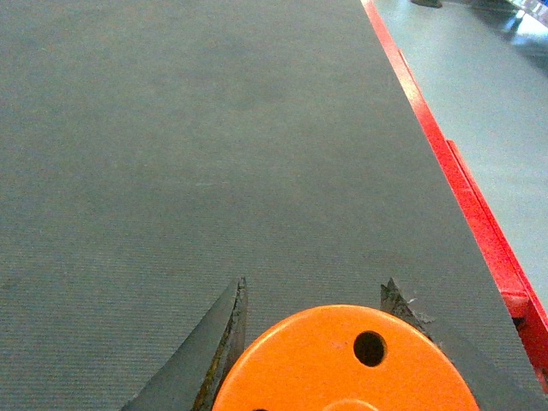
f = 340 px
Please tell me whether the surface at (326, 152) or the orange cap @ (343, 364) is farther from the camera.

I think the surface at (326, 152).

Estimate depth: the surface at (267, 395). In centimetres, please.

Somewhere near 5.8 cm.

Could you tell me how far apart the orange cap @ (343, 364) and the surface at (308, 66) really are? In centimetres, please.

The distance is about 55.6 cm.

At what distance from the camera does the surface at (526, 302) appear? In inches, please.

Its depth is about 11.7 in.

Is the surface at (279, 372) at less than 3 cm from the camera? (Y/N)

N

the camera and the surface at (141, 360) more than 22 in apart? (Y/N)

N

